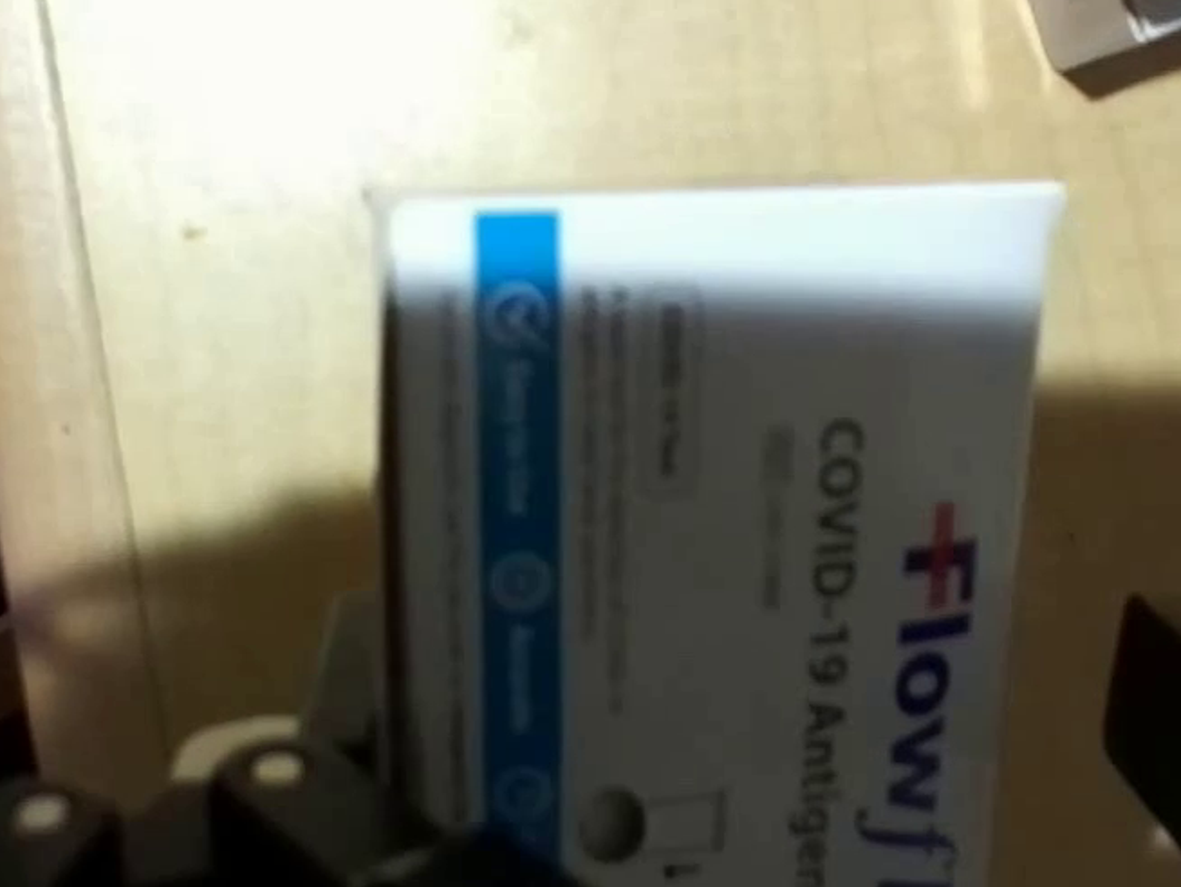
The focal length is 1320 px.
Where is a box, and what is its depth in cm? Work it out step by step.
Pixel: (712, 374)
Endpoints: (390, 570), (1013, 558)
Apparent size = sqrt((1013 - 390)^2 + (570 - 558)^2) = 623 px
Actual size: about 5.5 cm
Distance = focal length * actual size / apparent size = 1320 * 5.5 / 623 = 11.7 cm
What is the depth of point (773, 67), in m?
0.194
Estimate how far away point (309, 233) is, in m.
0.198
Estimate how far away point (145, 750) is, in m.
0.212
